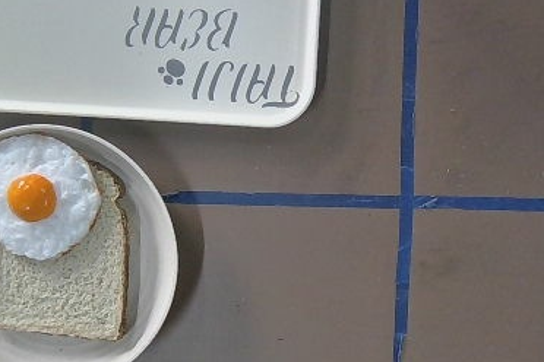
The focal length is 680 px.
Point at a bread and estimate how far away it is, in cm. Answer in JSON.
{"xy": [69, 295], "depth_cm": 50.9}
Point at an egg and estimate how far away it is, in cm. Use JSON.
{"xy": [37, 187], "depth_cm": 48.6}
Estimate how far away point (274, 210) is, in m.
0.516
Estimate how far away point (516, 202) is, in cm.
50.8
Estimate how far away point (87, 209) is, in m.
0.496
